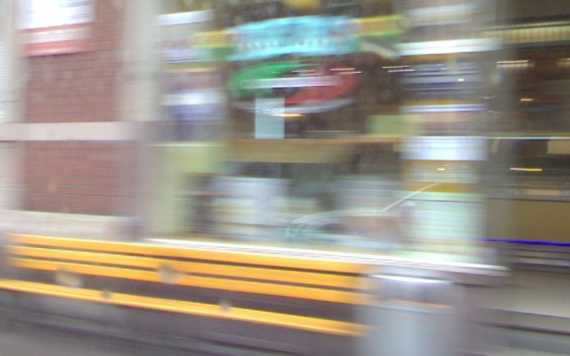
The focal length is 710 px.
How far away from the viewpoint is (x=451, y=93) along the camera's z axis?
16.6 feet

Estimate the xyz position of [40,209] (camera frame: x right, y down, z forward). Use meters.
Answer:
(-2.17, 0.29, 6.09)

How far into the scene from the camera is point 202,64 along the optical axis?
6.24 meters

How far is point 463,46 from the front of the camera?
5036 millimetres

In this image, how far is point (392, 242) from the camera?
5.75 m

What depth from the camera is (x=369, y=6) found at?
8.89 metres

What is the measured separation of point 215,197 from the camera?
6188 mm

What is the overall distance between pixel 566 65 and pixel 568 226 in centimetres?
298

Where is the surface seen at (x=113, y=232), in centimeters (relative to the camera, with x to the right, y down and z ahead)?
(-141, 44, 576)

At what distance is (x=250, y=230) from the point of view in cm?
614

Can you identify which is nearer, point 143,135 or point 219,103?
point 143,135

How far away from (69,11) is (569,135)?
502 cm

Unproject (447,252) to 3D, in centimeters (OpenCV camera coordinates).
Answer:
(105, 48, 520)

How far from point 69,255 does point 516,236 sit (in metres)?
4.43

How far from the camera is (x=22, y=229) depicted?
607 centimetres

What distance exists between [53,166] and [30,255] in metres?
0.78

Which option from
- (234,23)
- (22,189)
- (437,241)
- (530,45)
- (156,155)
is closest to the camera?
(437,241)

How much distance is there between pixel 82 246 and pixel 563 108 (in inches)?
197

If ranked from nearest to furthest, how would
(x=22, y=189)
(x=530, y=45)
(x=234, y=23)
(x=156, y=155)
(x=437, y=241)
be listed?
(x=437, y=241) → (x=156, y=155) → (x=22, y=189) → (x=234, y=23) → (x=530, y=45)

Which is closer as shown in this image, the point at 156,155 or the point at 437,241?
the point at 437,241

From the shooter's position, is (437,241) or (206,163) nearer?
(437,241)

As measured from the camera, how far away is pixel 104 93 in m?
5.89

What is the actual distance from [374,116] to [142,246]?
12.4ft
